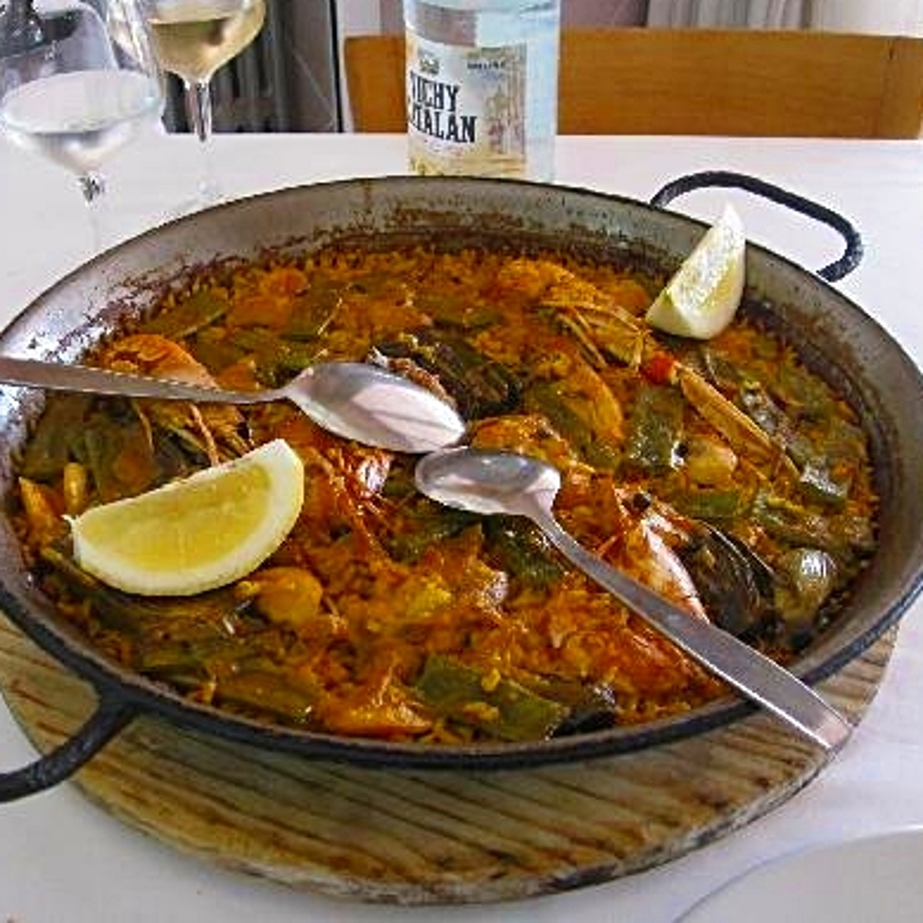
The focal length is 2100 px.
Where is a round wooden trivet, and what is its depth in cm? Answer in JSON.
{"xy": [421, 805], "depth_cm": 77.8}
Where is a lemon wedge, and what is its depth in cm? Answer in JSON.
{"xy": [195, 525], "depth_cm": 83.9}
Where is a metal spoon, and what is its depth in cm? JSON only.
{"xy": [312, 390], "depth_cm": 92.2}
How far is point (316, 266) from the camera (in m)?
1.04
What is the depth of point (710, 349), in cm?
96.6
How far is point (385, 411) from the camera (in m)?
0.91
